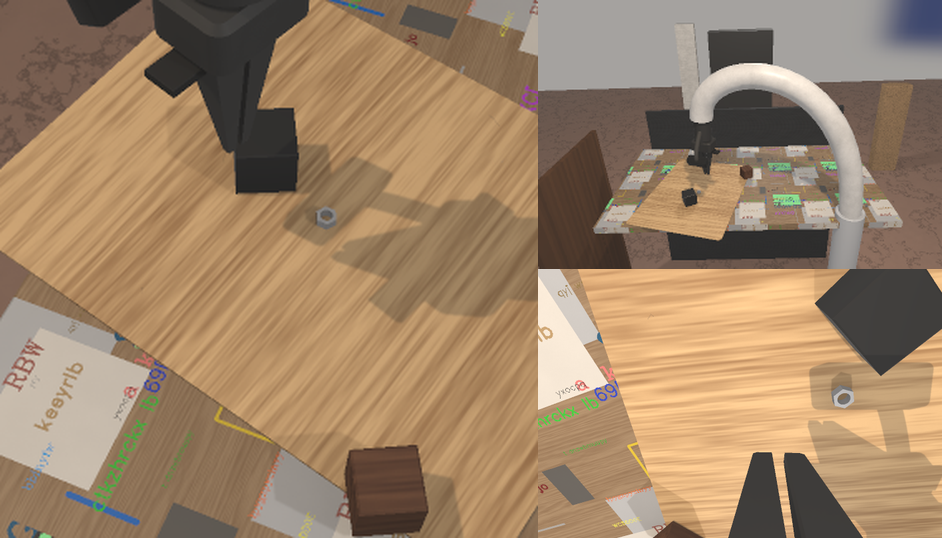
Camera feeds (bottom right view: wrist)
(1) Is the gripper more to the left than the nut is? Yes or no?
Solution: Yes
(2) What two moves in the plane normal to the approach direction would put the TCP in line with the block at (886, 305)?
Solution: Right 54mm, up 36mm
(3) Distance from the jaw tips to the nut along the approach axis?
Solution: Roughly 105mm
